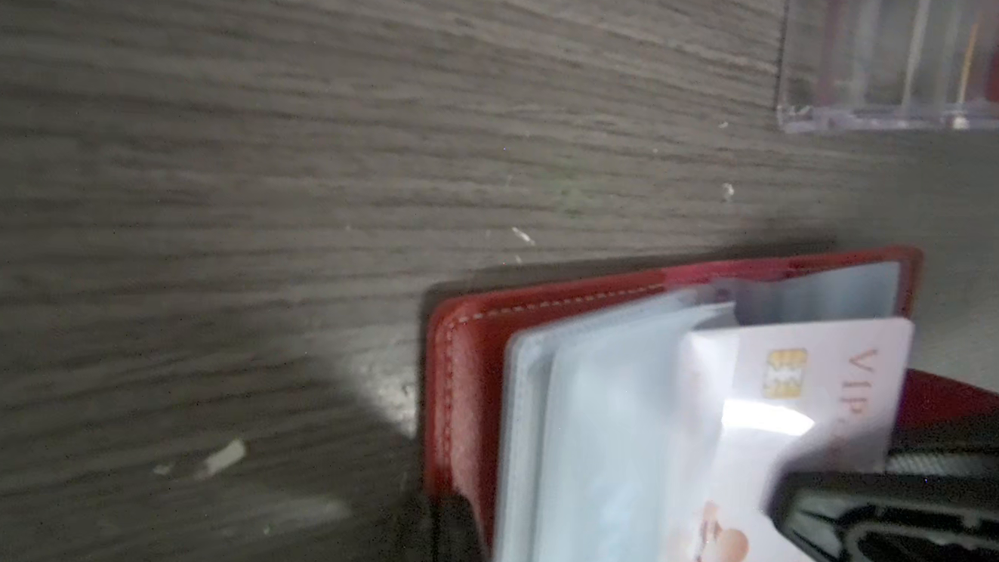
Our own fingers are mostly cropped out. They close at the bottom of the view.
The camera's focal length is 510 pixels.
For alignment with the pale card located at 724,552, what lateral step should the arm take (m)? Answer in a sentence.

The arm's lateral step to align the jaws with the pale card located at 724,552 is 0.073 m to the right.

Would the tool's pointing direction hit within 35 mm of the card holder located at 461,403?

Yes

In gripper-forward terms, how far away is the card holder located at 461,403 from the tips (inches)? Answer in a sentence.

The remaining forward travel before the fingers are even with the card holder located at 461,403 is 0.4 in.

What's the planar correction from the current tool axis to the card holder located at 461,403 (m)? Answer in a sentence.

Move the gripper 0.008 m to the right and 0.021 m up.

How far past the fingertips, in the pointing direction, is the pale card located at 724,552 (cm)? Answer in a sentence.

The axial distance from the jaws to the pale card located at 724,552 is 1.6 cm.

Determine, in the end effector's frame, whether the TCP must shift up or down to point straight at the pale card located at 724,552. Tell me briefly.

The gripper should go down.

